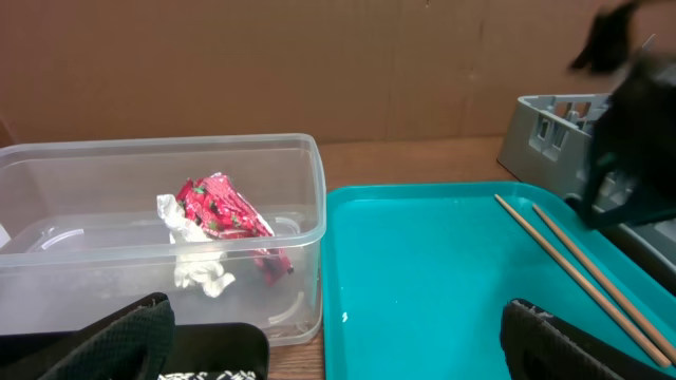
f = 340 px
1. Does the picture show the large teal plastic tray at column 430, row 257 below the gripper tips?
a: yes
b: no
b
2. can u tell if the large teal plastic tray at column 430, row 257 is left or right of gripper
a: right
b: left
a
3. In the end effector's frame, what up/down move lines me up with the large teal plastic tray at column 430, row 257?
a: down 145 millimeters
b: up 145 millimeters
a
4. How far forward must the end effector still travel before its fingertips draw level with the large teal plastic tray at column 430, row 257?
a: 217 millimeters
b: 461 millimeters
a
